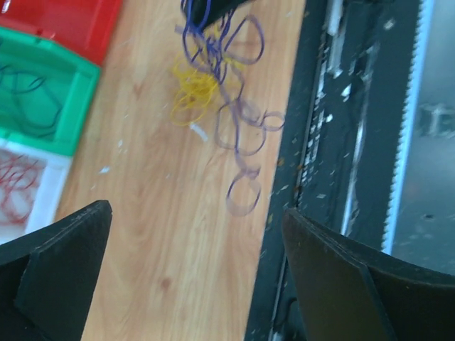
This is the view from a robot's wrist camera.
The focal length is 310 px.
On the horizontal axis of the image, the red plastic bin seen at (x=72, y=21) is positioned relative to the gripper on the left.
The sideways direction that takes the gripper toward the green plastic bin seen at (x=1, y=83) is left.
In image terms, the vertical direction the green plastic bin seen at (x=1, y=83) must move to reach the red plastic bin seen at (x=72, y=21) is up.
